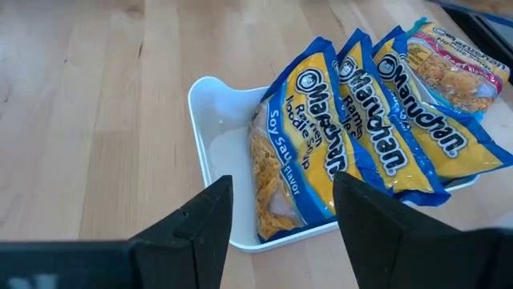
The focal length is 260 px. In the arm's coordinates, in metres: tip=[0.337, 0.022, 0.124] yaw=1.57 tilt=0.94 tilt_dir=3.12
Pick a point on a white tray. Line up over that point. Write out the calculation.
White tray: at (210, 136)
Where the gripper would land: (264, 252)
Offset right in the image ≈ -0.054 m
Offset up in the image ≈ 0.109 m
Image right, in the arm's axes = (cos(yaw), sin(yaw)) = (cos(1.57), sin(1.57)) = (0.001, 1.000)
Image up, in the arm's axes = (-sin(yaw), cos(yaw)) = (-1.000, 0.001)
Move = offset right × image right + offset up × image up = -0.054 × (0.001, 1.000) + 0.109 × (-1.000, 0.001) = (-0.109, -0.054) m
New position = tip + move = (0.337, 0.022) + (-0.109, -0.054) = (0.228, -0.032) m
Distance to move = √((-0.109)² + (-0.054)²) = 0.122 m
Lined up already (within 0.02 m)? 0.122 ≥ 0.02, so no
